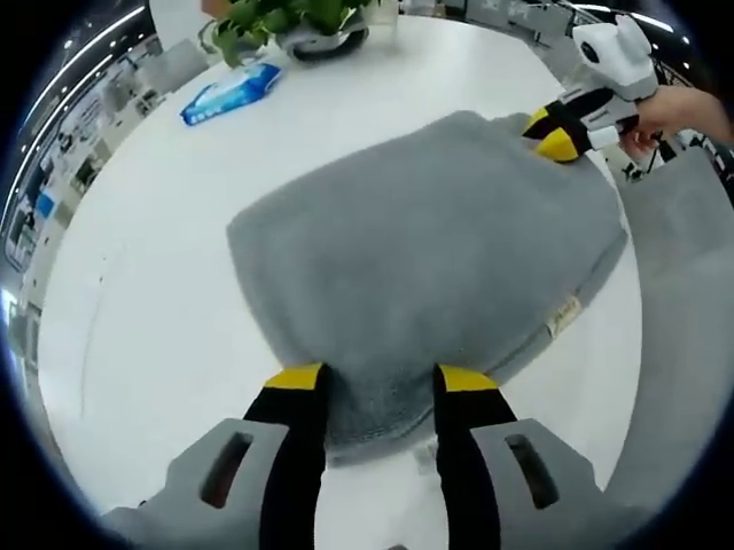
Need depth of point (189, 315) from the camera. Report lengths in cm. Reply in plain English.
Looks like 14.0 cm.
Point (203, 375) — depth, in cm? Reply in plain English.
That's 12.2 cm.
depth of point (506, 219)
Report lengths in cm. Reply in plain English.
14.2 cm from the camera.
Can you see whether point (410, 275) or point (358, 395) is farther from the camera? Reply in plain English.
That would be point (410, 275).
